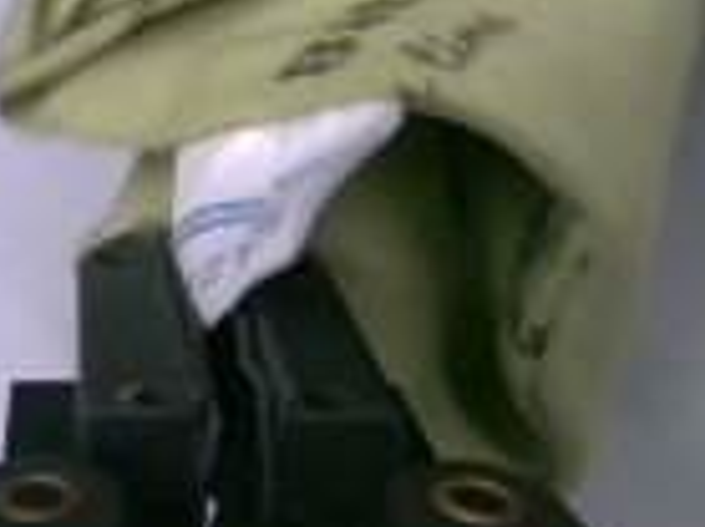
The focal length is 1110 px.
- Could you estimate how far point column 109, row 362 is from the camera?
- Approximately 7.8 cm
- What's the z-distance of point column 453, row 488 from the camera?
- Approximately 7.3 cm
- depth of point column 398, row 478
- Approximately 7.3 cm
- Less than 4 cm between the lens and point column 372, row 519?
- Nope
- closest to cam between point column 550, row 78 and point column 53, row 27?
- Point column 550, row 78
